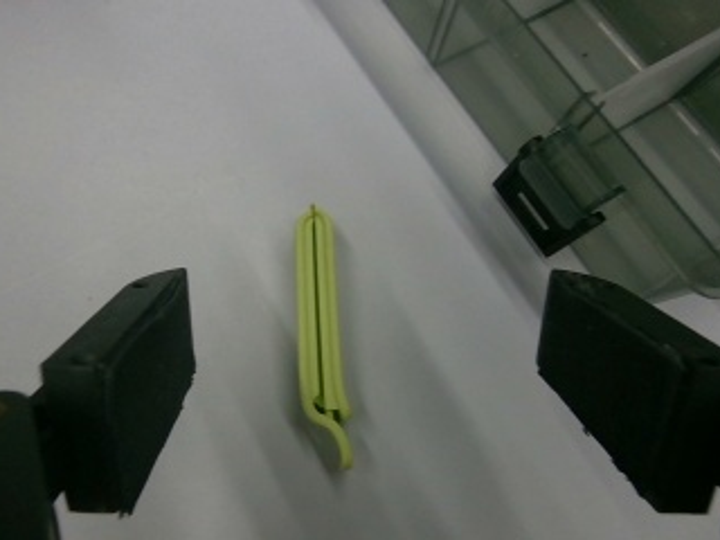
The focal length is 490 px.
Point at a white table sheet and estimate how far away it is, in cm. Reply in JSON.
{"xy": [19, 136], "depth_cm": 14.8}
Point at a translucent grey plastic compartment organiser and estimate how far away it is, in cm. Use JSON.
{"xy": [660, 124], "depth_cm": 15.5}
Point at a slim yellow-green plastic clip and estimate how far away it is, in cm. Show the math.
Position in the image: (322, 322)
Opposite edges: (307, 210), (327, 430)
Apparent size = √((327 − 307)² + (430 − 210)²) = 221 px
Physical size ≈ 5.8 cm
Distance from the camera = focal length × physical size ÷ apparent size = 490 × 5.8 ÷ 221 = 12.9 cm
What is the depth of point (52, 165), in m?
0.146
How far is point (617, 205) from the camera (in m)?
0.113
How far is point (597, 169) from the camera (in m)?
0.112
